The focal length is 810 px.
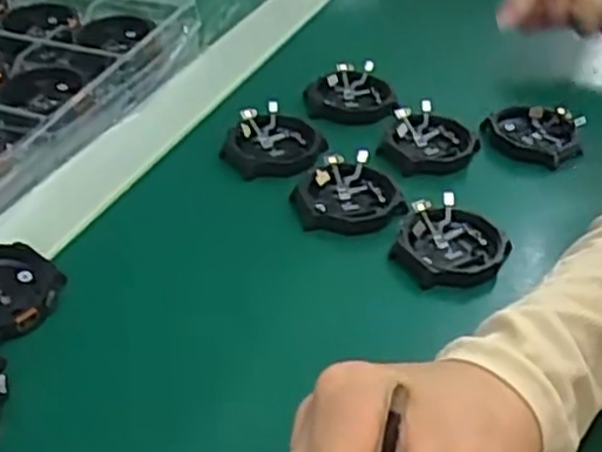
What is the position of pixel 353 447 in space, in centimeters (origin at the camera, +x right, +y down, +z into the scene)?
(1.5, 6.1, 22.1)

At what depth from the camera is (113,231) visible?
390 millimetres

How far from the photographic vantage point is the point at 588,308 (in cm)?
28.6

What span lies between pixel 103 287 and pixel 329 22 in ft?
1.042

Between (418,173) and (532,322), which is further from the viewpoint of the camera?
(418,173)

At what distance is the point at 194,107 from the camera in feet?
1.663

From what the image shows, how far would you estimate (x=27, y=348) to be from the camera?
0.330m

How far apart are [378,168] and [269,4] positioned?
8.68 inches

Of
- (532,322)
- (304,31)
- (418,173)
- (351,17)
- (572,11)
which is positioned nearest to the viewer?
(532,322)

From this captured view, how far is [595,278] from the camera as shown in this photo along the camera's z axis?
299mm

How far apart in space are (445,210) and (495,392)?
6.43 inches

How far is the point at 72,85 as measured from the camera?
18.07 inches

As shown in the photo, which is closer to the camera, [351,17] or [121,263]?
[121,263]

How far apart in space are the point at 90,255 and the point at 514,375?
0.684ft

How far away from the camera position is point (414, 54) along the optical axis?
677mm

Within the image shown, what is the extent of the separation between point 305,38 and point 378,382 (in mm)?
382

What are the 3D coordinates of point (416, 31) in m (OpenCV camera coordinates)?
(0.096, -0.163, 0.678)

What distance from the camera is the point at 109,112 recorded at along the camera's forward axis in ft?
1.489

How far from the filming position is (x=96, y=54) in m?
0.467

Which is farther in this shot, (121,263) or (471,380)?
(121,263)

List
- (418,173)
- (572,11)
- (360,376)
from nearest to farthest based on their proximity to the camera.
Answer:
1. (360,376)
2. (418,173)
3. (572,11)

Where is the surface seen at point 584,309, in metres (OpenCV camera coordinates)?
(0.101, 0.030, 0.285)
